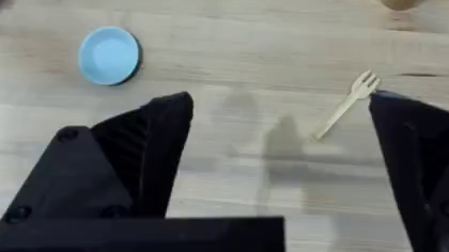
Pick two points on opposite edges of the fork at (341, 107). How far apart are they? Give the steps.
True span ≈ 11.5 cm
Edge pixels: (312, 137), (375, 74)
Span in the image = √((375 - 312)² + (137 - 74)²) = 89 px
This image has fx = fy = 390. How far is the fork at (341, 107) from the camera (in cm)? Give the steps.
Distance = focal length × true span / span in the image = 390 × 11.5 / 89 = 50.4 cm
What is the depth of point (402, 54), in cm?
51.4
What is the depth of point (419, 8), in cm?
52.4
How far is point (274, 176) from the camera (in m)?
0.493
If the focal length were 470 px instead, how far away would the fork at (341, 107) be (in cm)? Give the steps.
Distance = focal length × true span / span in the image = 470 × 11.5 / 89 = 60.7 cm
